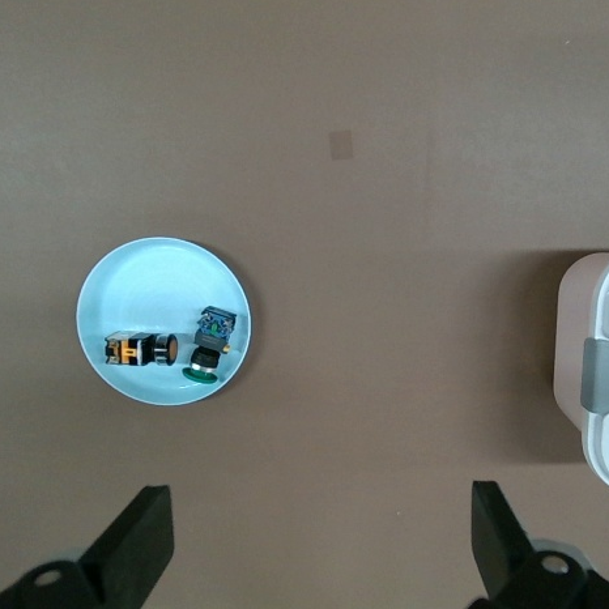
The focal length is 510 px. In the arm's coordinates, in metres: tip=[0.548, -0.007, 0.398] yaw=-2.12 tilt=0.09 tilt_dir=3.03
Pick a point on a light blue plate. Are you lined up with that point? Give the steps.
Light blue plate: pixel (153, 285)
Spot straight below the gripper: (334, 296)
Gap right in the image ~ -0.195 m
Gap up in the image ~ 0.018 m
Image right, in the arm's axes = (cos(yaw), sin(yaw)) = (cos(-2.12), sin(-2.12)) = (-0.522, -0.853)
Image up, in the arm's axes = (-sin(yaw), cos(yaw)) = (0.853, -0.522)
Move = gap right * image right + gap up * image up = -0.195 * (-0.522, -0.853) + 0.018 * (0.853, -0.522) = (0.117, 0.157) m
New position = tip + move = (0.548, -0.007) + (0.117, 0.157) = (0.665, 0.150) m
Distance to move = sqrt(0.117**2 + 0.157**2) = 0.196 m
Lined up (within 0.02 m)? 0.196 >= 0.02, so no
